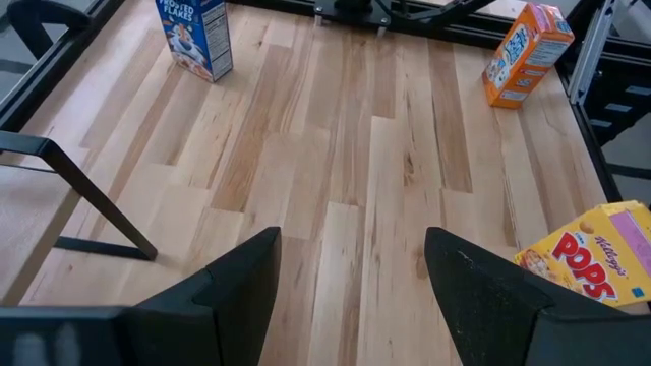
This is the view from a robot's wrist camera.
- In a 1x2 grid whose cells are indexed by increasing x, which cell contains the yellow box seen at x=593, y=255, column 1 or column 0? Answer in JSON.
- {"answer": "column 1"}
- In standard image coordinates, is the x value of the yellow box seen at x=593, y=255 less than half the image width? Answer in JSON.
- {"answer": "no"}
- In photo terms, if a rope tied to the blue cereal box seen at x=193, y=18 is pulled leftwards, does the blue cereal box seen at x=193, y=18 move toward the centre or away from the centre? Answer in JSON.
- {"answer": "away from the centre"}
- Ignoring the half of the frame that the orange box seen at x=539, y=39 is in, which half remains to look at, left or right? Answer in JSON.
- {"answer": "left"}
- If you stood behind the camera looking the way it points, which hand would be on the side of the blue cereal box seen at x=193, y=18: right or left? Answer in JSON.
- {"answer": "left"}
